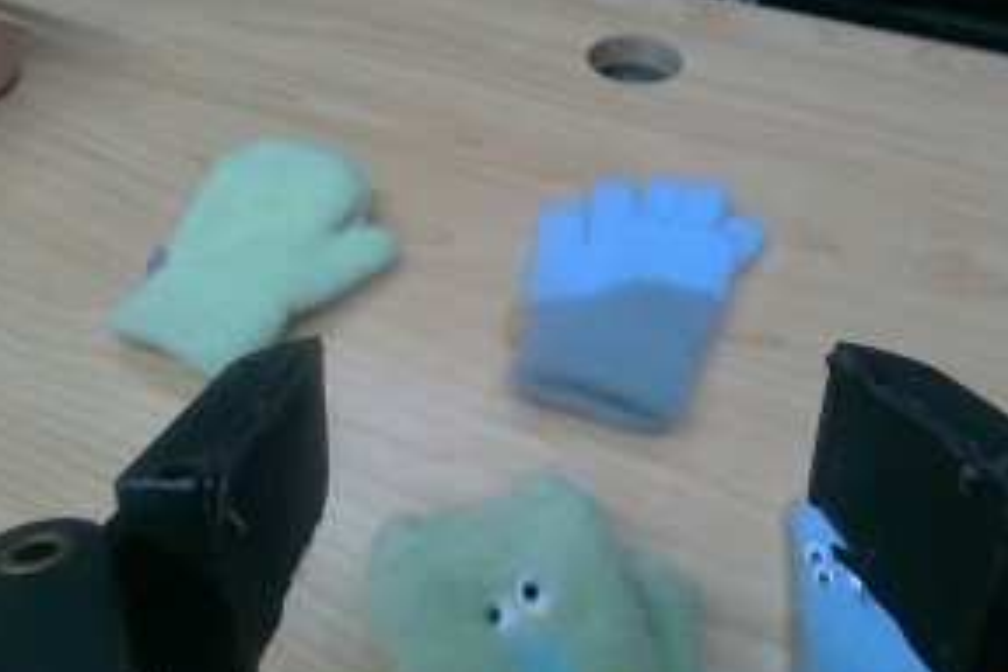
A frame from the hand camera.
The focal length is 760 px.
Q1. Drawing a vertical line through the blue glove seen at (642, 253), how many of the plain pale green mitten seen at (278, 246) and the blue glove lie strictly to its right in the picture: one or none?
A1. none

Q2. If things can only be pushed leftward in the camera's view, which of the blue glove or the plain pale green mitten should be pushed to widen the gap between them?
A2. the plain pale green mitten

